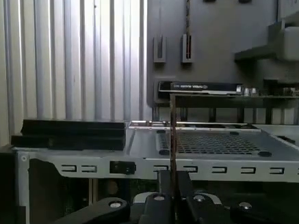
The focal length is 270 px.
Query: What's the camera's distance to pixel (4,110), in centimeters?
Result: 36.6 centimeters
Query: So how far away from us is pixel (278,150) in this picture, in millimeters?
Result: 236 millimeters
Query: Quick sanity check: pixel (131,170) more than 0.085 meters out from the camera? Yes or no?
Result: yes
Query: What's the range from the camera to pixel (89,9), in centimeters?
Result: 35.1 centimeters
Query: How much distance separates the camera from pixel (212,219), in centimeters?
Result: 9.5 centimeters
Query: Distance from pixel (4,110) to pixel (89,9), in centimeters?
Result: 17.7 centimeters
